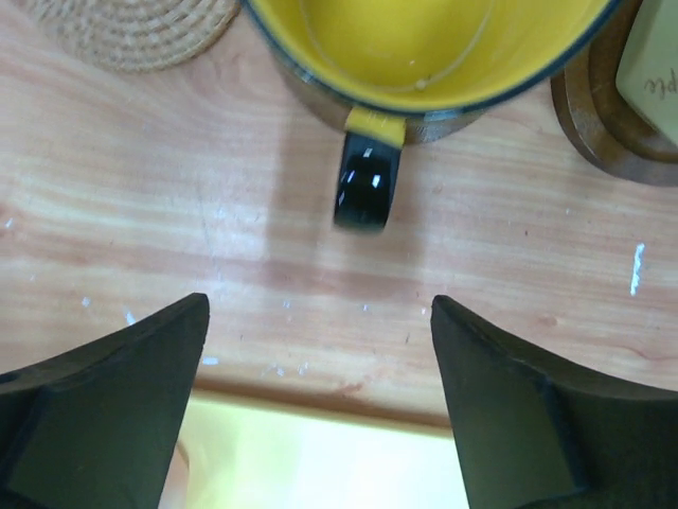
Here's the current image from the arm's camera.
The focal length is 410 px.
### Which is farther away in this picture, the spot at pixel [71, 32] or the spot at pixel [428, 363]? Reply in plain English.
The farther one is the spot at pixel [428, 363].

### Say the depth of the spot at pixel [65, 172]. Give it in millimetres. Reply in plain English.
189 mm.

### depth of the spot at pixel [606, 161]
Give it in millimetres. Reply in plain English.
172 mm or so.

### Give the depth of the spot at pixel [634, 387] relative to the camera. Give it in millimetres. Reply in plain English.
Somewhere near 69 mm.

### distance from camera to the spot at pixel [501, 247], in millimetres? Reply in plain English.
That's 196 mm.

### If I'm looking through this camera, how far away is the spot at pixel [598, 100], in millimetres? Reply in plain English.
It's about 165 mm away.

